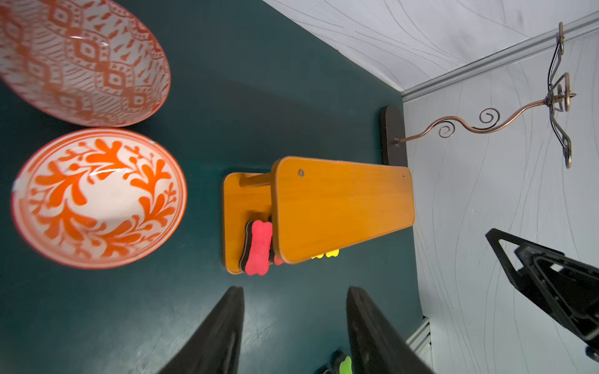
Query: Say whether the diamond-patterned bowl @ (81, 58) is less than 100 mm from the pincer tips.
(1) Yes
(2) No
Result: (2)
